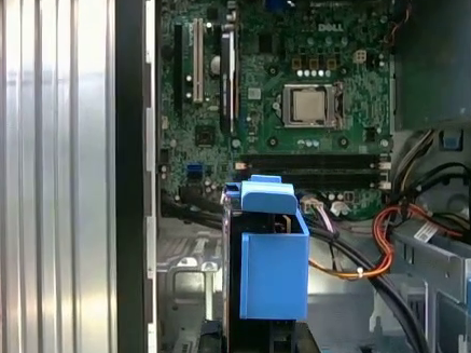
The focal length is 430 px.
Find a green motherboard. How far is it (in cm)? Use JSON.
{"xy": [308, 97], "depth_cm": 44.5}
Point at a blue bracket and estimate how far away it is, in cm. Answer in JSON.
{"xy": [275, 259], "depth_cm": 12.2}
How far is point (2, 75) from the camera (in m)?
0.465
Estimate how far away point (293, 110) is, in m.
0.445
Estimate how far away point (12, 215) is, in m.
0.466
